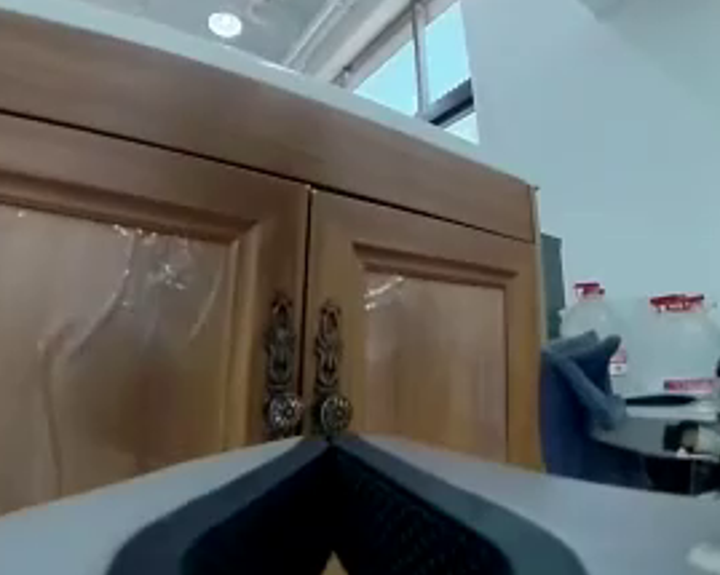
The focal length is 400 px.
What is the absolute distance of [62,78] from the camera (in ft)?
0.603

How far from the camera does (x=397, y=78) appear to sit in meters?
4.738

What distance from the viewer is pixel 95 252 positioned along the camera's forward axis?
20.0cm

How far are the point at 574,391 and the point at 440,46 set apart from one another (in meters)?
4.812

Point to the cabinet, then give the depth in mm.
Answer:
(92, 340), 197 mm

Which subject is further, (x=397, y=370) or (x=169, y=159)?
(x=397, y=370)

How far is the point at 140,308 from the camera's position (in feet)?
0.702

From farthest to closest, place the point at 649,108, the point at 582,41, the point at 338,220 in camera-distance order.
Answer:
the point at 582,41, the point at 649,108, the point at 338,220

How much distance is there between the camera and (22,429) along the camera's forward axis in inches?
6.71

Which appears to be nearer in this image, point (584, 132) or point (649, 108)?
point (649, 108)

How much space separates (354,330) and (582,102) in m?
2.868

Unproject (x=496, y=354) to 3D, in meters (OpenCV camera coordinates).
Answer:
(0.133, 0.066, 0.388)

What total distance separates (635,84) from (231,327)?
2.837m

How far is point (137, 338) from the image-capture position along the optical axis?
21.2 centimetres

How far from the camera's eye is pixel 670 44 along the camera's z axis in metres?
1.830

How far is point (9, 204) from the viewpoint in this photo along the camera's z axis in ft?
0.566

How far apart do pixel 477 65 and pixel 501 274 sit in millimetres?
3476

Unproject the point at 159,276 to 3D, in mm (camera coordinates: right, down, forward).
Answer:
(-118, -5, 221)
